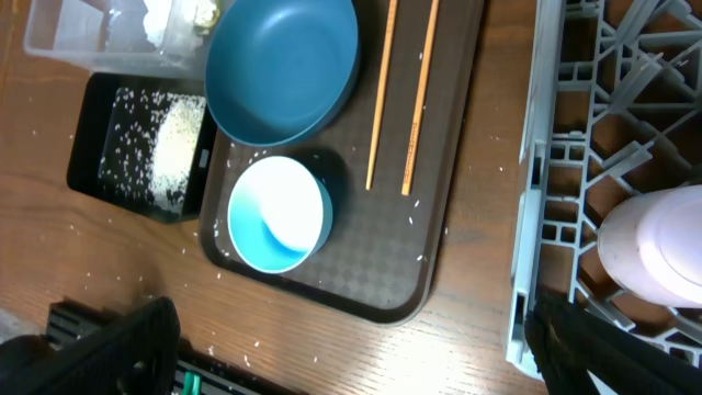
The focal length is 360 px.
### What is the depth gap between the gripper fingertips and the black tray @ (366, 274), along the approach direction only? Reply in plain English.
Close to 227 mm.

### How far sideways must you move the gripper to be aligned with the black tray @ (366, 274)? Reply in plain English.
18 mm right, more or less.

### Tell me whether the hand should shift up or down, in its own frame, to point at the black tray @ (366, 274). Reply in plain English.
Move the gripper down.

